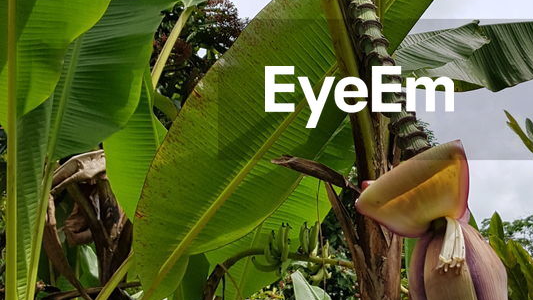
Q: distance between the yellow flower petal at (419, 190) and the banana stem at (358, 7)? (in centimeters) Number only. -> 41
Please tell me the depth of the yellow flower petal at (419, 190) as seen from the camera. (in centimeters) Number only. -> 160
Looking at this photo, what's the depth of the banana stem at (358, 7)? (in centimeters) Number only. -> 188
